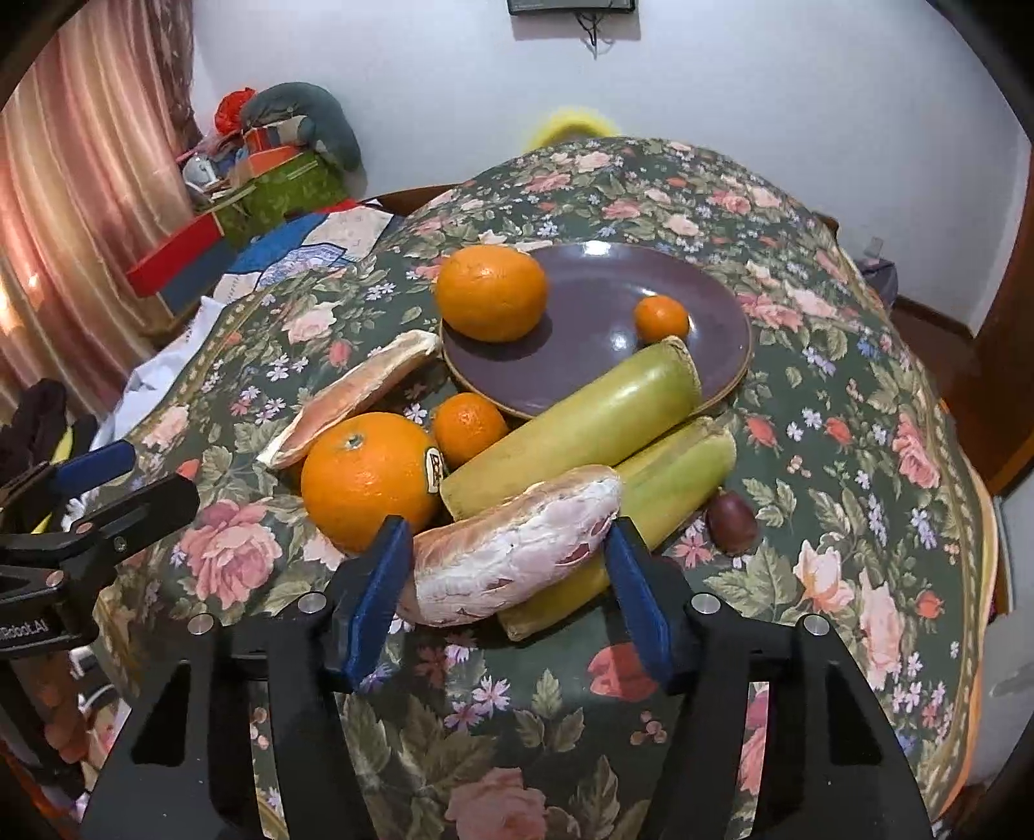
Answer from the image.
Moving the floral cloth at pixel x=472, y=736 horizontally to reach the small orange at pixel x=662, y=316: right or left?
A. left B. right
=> B. right
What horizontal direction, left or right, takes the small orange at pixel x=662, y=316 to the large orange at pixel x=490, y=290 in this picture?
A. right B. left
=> B. left
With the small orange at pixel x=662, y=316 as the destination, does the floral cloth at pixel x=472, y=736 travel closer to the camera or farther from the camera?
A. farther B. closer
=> A. farther
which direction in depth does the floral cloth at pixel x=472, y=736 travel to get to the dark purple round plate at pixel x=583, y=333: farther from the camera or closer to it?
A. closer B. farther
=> B. farther
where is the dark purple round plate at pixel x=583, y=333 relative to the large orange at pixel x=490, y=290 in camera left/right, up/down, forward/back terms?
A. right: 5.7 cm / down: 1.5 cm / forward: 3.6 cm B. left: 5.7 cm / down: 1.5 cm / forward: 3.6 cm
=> A. right: 5.7 cm / down: 1.5 cm / forward: 3.6 cm
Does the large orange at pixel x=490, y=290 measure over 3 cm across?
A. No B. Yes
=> B. Yes
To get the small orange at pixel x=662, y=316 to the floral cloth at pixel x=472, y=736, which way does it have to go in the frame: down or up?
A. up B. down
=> B. down
